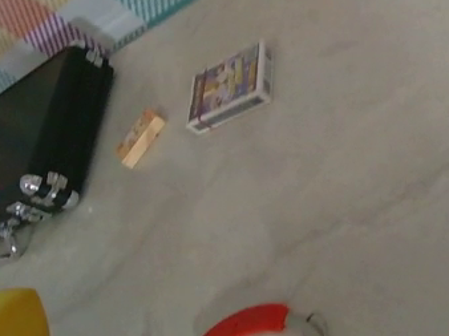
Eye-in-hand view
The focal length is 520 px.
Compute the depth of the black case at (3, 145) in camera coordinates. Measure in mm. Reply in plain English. Its depth is about 654 mm.
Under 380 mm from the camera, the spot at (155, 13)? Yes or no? No
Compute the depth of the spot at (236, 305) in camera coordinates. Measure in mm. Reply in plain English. Close to 376 mm.
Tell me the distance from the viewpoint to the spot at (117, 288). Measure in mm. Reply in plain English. Roughly 486 mm.
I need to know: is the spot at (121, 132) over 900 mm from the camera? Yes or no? No
